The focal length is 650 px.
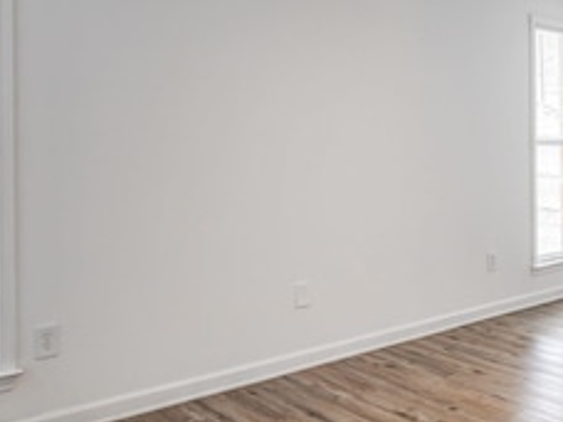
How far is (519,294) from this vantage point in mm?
4862

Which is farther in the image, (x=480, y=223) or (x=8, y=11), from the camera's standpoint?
(x=480, y=223)

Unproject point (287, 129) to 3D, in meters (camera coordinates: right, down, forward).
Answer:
(0.06, -0.47, 3.74)

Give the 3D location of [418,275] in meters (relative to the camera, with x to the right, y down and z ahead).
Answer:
(0.93, 0.43, 4.32)

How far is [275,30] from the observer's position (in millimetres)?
3650

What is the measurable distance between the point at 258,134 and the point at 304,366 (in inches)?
52.5

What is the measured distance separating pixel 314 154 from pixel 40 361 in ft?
5.52

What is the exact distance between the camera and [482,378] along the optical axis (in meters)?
3.45

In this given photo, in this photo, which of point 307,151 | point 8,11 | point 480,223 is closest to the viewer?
point 8,11

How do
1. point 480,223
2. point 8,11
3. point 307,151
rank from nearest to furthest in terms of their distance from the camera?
point 8,11 < point 307,151 < point 480,223

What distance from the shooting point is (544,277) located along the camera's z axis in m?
5.03

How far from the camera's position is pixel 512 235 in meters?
4.80

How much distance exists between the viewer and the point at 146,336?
3.40 m

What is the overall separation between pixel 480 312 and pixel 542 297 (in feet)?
2.42

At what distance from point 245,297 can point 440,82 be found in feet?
6.43

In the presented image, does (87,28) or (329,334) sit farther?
(329,334)

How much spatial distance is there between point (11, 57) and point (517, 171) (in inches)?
136

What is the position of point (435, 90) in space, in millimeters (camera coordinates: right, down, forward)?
(1068, -833, 4324)

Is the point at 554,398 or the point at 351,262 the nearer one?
the point at 554,398

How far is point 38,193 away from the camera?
3.11 m

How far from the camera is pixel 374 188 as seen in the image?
410 centimetres

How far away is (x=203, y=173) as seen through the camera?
3.50 m

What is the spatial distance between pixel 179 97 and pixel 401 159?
152 cm
